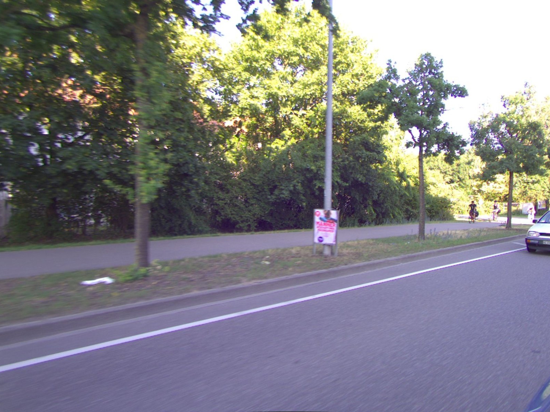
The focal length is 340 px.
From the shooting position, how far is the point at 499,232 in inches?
601

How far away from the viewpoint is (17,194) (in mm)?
14683

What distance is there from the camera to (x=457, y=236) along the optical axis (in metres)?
13.5

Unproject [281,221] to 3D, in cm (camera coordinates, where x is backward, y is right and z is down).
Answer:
(-1916, 36, 86)

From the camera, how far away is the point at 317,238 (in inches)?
357

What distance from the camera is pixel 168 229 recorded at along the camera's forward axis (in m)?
16.1

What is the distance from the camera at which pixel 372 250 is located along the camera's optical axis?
9.54 metres

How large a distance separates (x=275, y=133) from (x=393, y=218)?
426 inches

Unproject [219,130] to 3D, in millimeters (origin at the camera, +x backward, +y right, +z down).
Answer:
(-19458, -3120, -4111)

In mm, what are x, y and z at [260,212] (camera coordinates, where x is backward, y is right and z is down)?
(-17199, -696, 330)

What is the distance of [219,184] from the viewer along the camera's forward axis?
1924cm

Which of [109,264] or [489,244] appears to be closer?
[109,264]

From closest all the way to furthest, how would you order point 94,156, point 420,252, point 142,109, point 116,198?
1. point 142,109
2. point 420,252
3. point 94,156
4. point 116,198

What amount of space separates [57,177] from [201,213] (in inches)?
393

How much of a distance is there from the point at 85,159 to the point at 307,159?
363 inches

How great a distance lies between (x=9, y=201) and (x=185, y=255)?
1115 cm

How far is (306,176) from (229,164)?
4.09 m

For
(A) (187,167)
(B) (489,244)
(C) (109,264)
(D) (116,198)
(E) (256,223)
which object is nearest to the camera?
(C) (109,264)

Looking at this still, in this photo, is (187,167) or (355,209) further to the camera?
(355,209)

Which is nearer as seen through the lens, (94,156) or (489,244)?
(94,156)

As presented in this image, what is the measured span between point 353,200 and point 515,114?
10207 mm

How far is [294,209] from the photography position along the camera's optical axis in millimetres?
20205

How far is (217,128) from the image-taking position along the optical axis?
17117 millimetres
